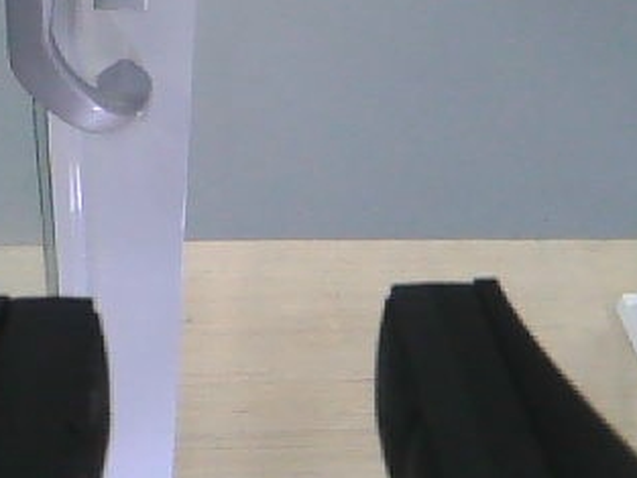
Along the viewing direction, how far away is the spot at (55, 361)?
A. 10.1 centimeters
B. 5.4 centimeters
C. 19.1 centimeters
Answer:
A
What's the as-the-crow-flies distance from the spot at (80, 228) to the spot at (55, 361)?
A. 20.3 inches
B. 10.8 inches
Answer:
A
